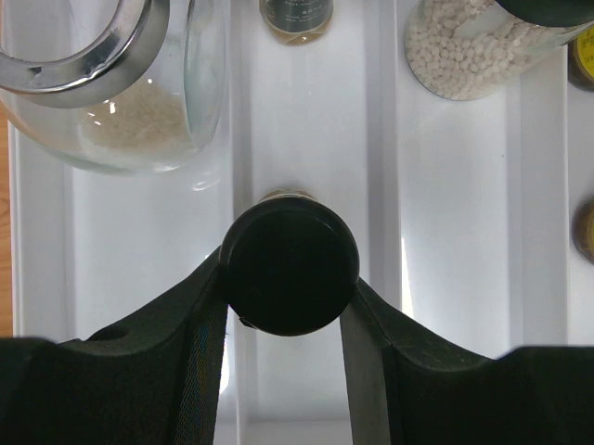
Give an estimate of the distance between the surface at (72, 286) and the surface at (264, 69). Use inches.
6.4 in

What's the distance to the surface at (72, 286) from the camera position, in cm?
22.2 cm

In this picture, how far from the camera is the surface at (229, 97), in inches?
8.8 in

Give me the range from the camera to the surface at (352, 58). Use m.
0.225 m

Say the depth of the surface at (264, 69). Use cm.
22.5 cm

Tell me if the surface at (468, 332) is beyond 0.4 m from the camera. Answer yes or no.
no

